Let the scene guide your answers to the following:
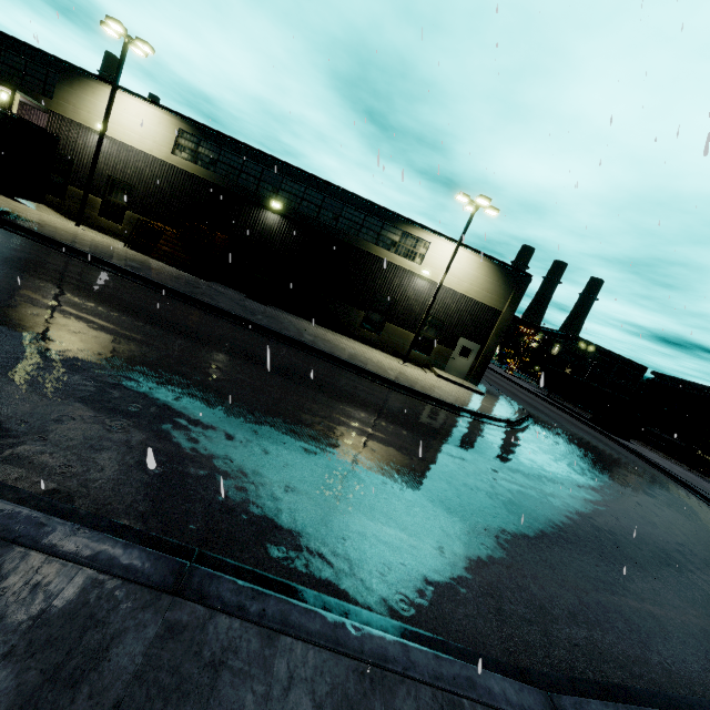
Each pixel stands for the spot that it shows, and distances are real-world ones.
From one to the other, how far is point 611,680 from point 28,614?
617cm

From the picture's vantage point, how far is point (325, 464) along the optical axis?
6426 millimetres

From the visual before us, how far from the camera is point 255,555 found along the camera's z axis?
3902mm

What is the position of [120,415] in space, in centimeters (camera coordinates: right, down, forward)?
(-348, 90, 526)

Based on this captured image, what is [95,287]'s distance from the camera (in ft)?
35.2

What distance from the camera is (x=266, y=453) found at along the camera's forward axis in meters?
5.94

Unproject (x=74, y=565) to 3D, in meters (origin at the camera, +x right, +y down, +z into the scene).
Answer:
(-2.18, 1.64, 2.77)

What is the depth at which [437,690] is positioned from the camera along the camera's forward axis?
3.05 metres

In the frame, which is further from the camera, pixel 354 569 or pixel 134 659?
pixel 354 569

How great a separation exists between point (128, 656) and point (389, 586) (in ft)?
9.39

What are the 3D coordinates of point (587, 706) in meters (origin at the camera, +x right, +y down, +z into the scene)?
(2.31, 3.48, 3.52)

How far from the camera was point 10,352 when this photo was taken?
18.5ft

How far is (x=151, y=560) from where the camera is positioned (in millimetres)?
3027

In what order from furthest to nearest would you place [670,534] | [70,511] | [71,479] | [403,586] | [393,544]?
[670,534] → [393,544] → [403,586] → [71,479] → [70,511]

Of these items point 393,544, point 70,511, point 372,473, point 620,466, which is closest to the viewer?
point 70,511

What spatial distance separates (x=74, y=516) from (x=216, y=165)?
2232cm

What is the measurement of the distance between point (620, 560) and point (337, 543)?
731 centimetres

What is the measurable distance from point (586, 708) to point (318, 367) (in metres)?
10.3

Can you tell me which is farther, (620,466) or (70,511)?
(620,466)

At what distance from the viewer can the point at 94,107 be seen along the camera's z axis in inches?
792

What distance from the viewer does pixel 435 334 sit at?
2292cm

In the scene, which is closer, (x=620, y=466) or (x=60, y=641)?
(x=60, y=641)

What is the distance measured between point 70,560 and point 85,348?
5.26m
